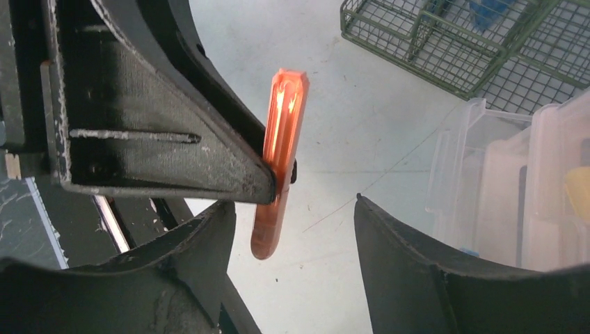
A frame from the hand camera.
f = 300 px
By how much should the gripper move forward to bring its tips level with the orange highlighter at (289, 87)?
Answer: 1 cm.
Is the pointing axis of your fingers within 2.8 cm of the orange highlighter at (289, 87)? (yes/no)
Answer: No.
